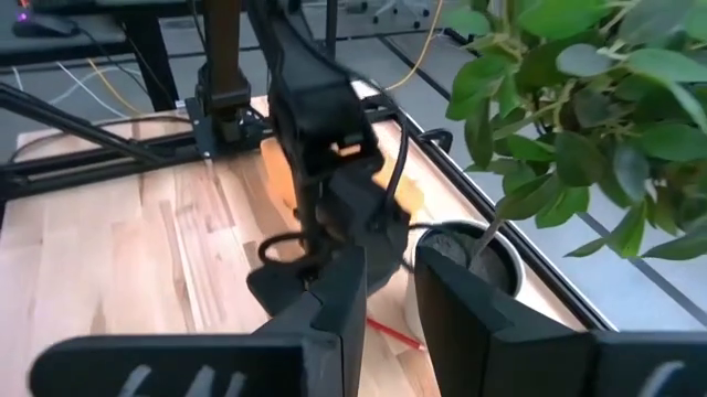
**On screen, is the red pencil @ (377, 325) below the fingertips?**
yes

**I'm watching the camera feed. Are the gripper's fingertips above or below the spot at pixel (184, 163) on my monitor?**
below

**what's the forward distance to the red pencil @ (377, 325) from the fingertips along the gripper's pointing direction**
306 mm

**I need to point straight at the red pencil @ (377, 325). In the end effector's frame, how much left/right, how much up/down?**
right 12 mm, down 284 mm

